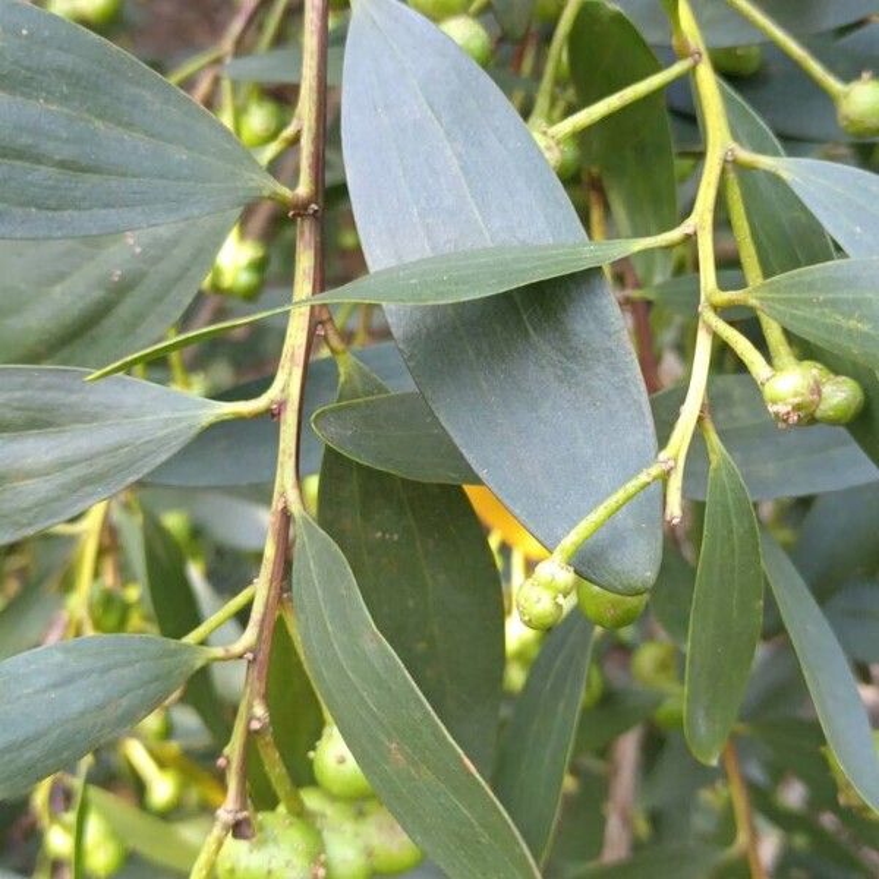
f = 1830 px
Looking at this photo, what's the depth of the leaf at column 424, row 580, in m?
0.258 m
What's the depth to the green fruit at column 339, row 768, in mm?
251 mm
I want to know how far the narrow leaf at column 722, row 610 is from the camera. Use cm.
23.1 cm
